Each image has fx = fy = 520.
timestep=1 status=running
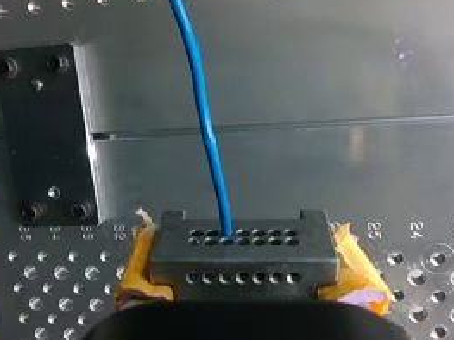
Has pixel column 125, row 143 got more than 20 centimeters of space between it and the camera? Yes.
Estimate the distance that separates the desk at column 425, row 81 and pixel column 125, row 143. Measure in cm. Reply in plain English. Approximately 15.6 centimeters.
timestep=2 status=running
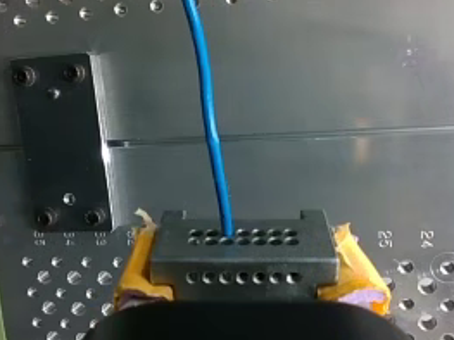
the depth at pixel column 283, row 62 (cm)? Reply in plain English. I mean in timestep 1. 25.5 centimeters, roughly.
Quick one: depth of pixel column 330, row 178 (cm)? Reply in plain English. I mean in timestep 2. Roughly 26.6 centimeters from the viewpoint.
